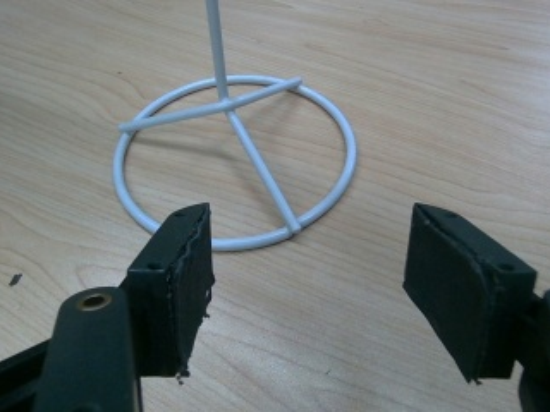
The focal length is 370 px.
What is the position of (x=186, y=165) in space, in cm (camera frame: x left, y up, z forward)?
(5.0, 2.3, 21.0)

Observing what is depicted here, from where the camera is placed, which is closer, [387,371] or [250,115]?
[387,371]

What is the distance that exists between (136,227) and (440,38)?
26.1 centimetres

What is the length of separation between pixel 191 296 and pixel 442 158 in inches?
6.86

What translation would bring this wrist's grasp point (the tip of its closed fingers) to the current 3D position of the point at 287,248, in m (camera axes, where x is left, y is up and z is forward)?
(0.004, -0.013, 0.064)

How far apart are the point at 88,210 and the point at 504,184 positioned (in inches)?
8.58

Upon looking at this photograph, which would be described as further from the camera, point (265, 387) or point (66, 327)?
point (265, 387)

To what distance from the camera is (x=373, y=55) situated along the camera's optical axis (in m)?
0.27

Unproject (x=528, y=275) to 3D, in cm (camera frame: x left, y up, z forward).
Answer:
(-4.6, -1.3, 6.7)

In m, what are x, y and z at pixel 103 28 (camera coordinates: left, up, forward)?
(0.142, 0.148, 0.309)

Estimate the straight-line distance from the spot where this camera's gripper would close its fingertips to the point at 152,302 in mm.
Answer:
55

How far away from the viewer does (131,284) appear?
0.229 ft

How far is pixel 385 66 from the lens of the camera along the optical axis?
26.5 centimetres

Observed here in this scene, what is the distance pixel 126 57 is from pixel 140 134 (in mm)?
93

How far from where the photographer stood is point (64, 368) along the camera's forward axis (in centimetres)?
5.3

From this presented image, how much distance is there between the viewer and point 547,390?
0.06 metres

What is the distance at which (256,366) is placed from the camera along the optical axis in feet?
0.47

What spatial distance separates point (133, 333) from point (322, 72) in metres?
0.23

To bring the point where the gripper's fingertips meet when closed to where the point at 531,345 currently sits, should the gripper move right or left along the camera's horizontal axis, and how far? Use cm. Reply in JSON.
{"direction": "right", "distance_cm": 3.7}

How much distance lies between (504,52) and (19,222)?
0.33m

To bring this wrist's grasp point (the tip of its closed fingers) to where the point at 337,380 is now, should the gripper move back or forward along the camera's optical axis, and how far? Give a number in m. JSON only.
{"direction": "forward", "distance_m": 0.028}

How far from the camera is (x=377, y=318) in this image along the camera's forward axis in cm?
15.4

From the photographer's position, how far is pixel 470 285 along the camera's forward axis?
0.07 metres

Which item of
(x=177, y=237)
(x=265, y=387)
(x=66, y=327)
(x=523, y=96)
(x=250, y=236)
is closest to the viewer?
(x=66, y=327)

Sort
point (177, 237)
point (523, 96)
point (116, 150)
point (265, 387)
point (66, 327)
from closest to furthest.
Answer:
point (66, 327) < point (177, 237) < point (265, 387) < point (116, 150) < point (523, 96)

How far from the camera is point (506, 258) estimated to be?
0.236ft

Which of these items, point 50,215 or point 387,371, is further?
point 50,215
